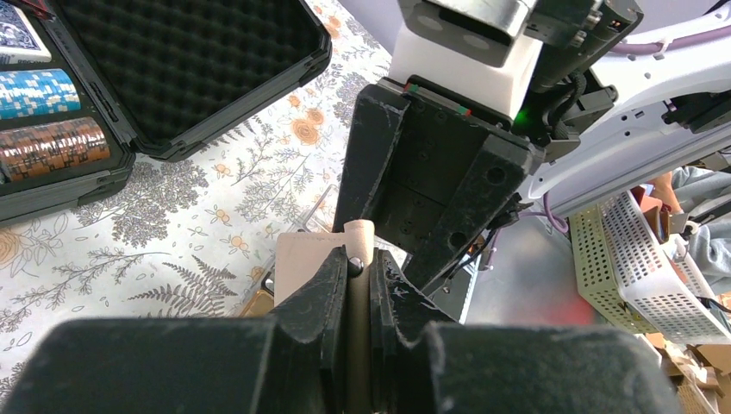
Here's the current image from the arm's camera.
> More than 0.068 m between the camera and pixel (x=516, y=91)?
Yep
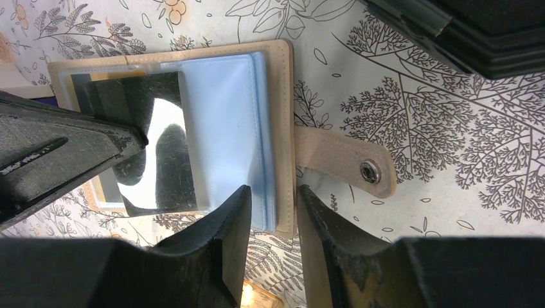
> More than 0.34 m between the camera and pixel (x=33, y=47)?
Nope
